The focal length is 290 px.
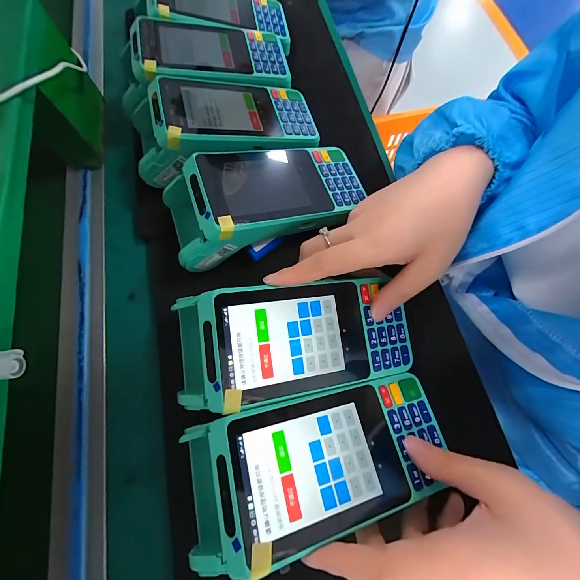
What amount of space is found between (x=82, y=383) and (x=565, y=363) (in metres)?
0.351

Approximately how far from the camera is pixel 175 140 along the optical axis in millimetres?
237

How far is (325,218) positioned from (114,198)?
215 mm

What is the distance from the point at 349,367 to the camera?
208 mm

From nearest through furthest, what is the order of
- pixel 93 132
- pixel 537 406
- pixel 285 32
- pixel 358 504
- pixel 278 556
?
pixel 278 556, pixel 358 504, pixel 537 406, pixel 93 132, pixel 285 32

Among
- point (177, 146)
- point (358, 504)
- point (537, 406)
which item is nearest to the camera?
point (358, 504)

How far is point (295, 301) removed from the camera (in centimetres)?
20.3

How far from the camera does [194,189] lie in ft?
0.735

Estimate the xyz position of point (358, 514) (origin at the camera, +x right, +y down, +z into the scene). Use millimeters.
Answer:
(39, 128, 172)

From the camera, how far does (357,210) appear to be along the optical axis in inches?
8.57

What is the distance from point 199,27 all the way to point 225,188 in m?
0.200

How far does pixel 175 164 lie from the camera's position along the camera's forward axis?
0.856 feet

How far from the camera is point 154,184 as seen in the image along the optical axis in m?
0.273

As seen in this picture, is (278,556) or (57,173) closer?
(278,556)

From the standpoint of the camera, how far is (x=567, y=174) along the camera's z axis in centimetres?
17.4

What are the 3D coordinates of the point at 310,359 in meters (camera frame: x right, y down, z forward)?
(0.014, 0.047, 0.201)

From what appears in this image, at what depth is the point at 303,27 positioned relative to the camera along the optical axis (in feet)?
1.132

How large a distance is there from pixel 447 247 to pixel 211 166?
18.2cm

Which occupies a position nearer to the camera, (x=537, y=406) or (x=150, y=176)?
(x=537, y=406)

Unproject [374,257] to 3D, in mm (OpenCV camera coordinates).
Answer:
(54, -21, 188)

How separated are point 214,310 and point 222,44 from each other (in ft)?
0.908

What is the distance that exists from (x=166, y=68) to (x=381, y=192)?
0.733 ft

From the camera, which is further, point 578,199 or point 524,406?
point 524,406
